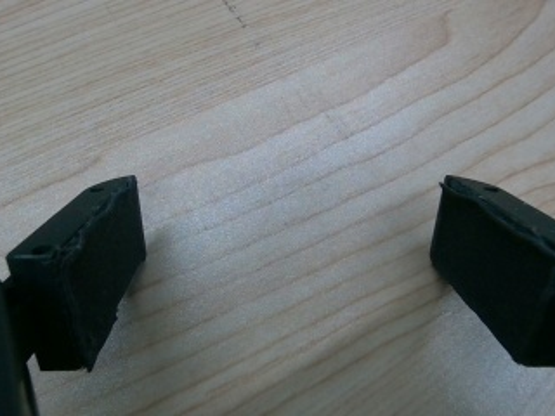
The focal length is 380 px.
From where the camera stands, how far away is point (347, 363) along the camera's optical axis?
0.09m

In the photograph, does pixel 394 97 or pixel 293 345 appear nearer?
pixel 293 345

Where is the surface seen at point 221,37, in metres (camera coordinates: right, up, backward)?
(-0.021, 0.062, -0.136)

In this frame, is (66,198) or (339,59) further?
(339,59)

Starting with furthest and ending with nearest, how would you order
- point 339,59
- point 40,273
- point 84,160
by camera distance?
1. point 339,59
2. point 84,160
3. point 40,273

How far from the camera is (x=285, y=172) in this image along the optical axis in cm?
11.4

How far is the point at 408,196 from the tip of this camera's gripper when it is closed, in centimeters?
3.8

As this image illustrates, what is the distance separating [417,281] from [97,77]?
0.12m

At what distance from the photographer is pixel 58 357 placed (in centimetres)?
6.5

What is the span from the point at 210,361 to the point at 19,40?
0.427ft

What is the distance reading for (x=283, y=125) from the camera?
0.12 meters

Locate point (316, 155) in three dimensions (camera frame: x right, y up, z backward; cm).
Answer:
(1.2, 1.6, -11.7)

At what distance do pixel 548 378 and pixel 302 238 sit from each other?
69mm

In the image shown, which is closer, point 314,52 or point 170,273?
point 170,273

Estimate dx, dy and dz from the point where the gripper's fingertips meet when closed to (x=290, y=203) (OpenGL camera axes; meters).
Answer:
(0.003, -0.003, -0.002)

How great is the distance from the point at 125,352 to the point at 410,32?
142 mm

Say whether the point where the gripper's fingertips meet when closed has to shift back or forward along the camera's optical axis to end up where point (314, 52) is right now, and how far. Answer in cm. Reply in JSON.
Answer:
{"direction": "forward", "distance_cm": 2.7}

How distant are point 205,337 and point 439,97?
0.11 m

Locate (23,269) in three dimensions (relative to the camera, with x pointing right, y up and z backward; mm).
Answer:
(-41, -10, -59)

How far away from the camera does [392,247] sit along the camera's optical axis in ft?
0.35

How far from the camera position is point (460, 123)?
0.12 m

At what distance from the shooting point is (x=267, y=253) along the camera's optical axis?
10.3 cm

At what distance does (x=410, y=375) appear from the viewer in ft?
0.30

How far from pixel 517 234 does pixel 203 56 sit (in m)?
0.11

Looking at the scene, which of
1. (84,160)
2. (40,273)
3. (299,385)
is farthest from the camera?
(84,160)

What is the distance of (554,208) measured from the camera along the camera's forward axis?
11.3 centimetres

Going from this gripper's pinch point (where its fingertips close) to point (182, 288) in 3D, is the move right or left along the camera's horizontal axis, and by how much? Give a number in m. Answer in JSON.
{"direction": "left", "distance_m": 0.026}
